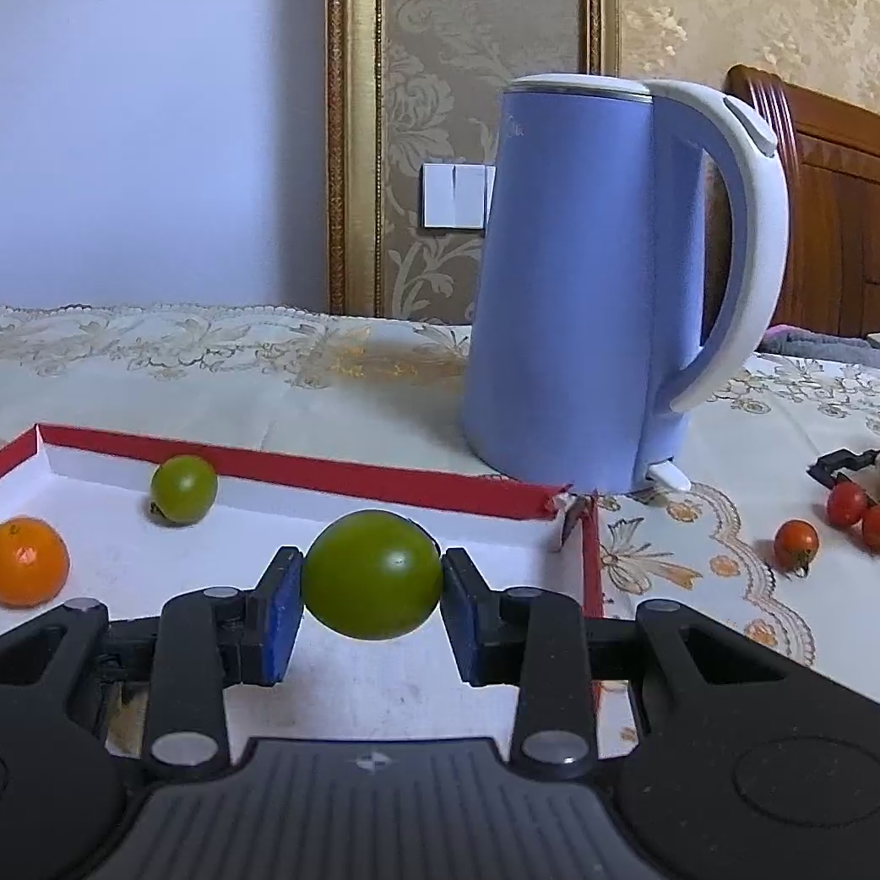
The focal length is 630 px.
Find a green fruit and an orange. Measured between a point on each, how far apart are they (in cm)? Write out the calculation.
Green fruit: at (371, 571), depth ≈ 12.9 cm
Orange: at (24, 556), depth ≈ 24.5 cm
Difference in the image plane ≈ 15.6 cm
Depth difference = 24.5 - 12.9 = 11.6 cm
Distance = √(difference in the image plane² + depth difference²) = √(15.6² + 11.6²) = 19.4 cm
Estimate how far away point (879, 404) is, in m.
0.459
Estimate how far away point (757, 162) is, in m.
0.229
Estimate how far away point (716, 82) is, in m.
0.807
